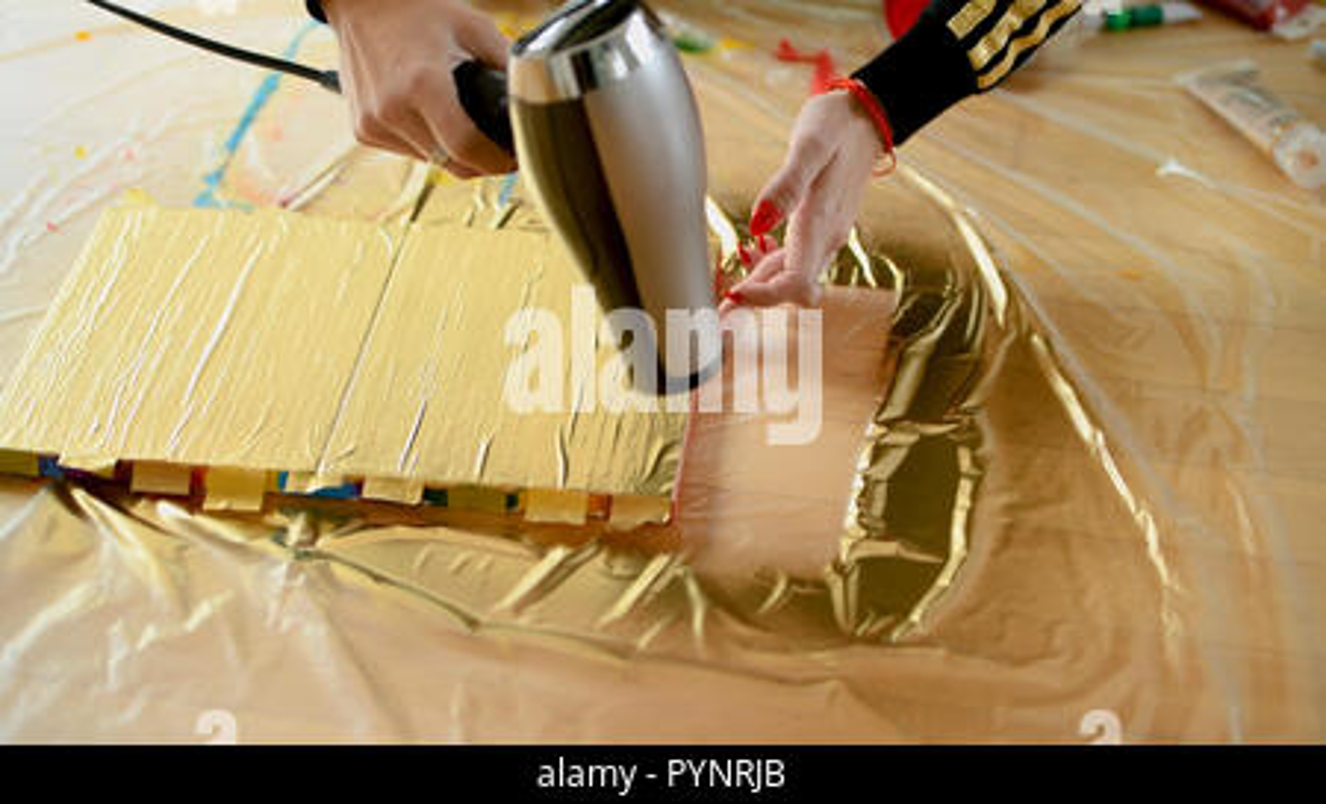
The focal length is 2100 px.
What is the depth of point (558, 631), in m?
1.297
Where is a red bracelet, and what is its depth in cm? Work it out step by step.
Pixel: (873, 116)
Endpoints: (850, 80), (897, 163)
Size in pixels = √((897 − 850)² + (163 − 80)²) = 95 px
Actual size ≈ 6.2 cm
Depth = focal length × actual size ÷ size in pixels = 2100 × 6.2 ÷ 95 = 137.1 cm
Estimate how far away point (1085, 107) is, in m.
1.677
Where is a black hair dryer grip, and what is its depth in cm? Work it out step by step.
Pixel: (469, 98)
Endpoints: (325, 72), (508, 110)
Size in pixels = √((508 − 325)² + (110 − 72)²) = 187 px
Actual size ≈ 11.2 cm
Depth = focal length × actual size ÷ size in pixels = 2100 × 11.2 ÷ 187 = 125.8 cm
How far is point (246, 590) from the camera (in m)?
1.319
